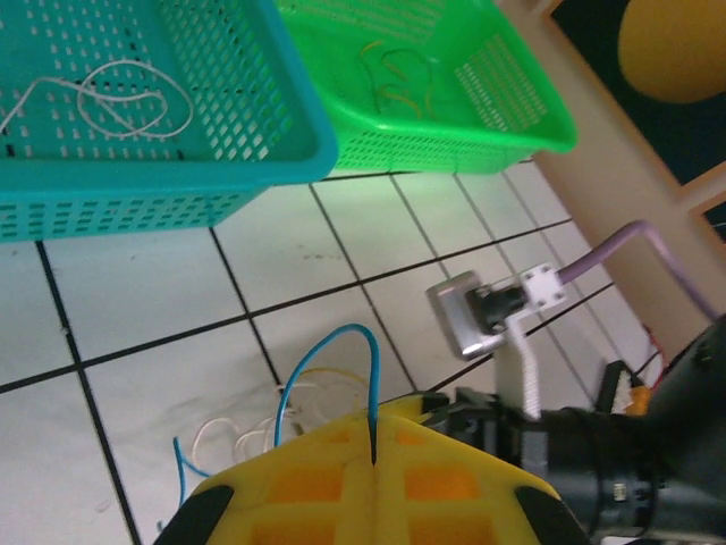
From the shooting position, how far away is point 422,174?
0.48 m

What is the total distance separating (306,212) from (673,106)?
509mm

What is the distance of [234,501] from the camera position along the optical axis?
60 mm

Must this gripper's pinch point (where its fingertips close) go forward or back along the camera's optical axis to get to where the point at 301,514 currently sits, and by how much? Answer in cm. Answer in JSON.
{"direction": "back", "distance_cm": 3.5}

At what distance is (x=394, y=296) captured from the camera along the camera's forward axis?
373 millimetres

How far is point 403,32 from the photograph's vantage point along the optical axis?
557mm

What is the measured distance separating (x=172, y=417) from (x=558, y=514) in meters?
0.23

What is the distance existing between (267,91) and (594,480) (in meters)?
0.28

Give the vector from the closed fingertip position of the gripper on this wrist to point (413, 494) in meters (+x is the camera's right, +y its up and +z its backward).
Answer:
(0.006, 0.001, 0.027)

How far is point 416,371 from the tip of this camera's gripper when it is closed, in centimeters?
26.1

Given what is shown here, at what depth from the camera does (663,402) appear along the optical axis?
0.19 m

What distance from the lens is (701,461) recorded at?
0.561 ft

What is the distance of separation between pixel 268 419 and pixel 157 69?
0.28 metres

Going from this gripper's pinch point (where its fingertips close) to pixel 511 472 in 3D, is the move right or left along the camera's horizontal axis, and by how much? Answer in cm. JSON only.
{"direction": "right", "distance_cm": 2.1}

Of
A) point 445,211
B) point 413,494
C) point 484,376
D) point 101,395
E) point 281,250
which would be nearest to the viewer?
point 413,494

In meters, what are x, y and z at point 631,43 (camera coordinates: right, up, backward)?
(0.354, 0.303, -0.582)

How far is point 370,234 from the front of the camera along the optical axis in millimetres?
393

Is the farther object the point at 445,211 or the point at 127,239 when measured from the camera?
the point at 445,211

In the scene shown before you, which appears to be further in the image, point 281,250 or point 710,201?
point 710,201

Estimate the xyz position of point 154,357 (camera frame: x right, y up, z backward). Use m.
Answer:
(-0.117, -0.047, -0.254)

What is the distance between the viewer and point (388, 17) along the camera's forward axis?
1.742 feet

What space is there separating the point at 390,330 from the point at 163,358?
6.60 inches

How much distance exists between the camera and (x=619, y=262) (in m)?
0.64

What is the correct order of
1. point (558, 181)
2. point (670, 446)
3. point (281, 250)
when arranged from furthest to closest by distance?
point (558, 181) > point (281, 250) > point (670, 446)

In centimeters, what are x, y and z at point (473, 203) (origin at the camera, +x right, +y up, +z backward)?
(12.6, 8.0, -50.2)

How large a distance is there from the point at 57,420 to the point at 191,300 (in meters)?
0.09
